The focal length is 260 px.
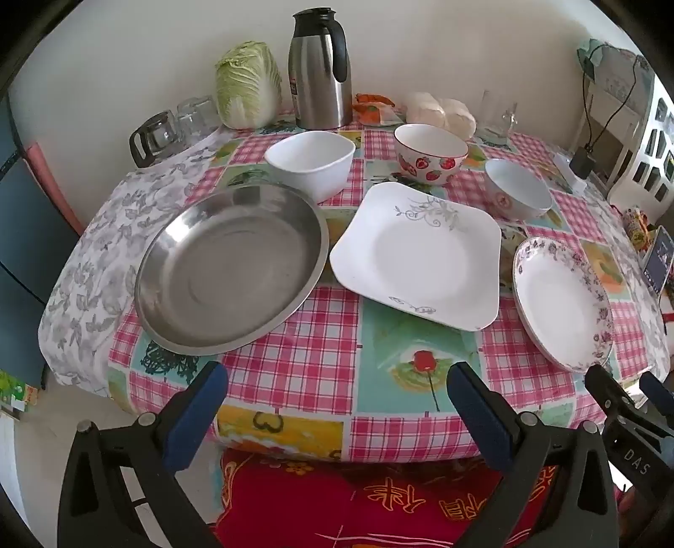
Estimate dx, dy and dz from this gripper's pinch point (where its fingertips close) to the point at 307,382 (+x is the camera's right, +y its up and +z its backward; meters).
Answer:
(-0.024, -0.043, -0.076)

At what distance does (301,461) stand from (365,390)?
0.106 metres

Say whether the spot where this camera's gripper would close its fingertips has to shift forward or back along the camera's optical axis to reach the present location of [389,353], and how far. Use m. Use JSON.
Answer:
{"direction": "forward", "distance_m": 0.088}

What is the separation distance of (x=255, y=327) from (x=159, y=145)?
580 mm

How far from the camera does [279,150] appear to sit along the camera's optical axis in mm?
319

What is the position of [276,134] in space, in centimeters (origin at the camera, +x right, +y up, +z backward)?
(-12.6, 32.9, -46.6)

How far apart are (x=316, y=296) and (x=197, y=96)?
2.393 feet

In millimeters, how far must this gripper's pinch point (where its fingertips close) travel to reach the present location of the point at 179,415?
83

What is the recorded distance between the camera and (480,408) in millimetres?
71

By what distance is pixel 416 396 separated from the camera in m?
0.195

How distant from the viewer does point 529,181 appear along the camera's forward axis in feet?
0.944

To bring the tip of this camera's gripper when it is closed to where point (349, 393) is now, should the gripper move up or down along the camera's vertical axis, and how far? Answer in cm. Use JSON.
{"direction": "down", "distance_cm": 5.0}

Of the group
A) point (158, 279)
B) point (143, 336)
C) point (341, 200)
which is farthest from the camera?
point (341, 200)

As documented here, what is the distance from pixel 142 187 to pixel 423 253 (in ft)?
1.899

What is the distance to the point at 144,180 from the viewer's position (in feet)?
1.436

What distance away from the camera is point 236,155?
0.425m

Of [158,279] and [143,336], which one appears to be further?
[158,279]

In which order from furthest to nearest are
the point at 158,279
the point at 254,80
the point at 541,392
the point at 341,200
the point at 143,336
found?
1. the point at 254,80
2. the point at 341,200
3. the point at 158,279
4. the point at 143,336
5. the point at 541,392

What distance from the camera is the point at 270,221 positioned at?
0.312 meters

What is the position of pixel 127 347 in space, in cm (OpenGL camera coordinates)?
(-24.4, -6.8, -22.5)

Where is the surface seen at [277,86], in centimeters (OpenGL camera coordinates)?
(-12.7, 44.2, -42.3)

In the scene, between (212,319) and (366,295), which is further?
(212,319)

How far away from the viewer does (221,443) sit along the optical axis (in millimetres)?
197

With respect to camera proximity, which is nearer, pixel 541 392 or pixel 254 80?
pixel 541 392

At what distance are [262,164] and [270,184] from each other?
12.8cm

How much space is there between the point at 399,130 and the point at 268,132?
0.302 metres

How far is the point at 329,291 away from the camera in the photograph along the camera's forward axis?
0.847 ft
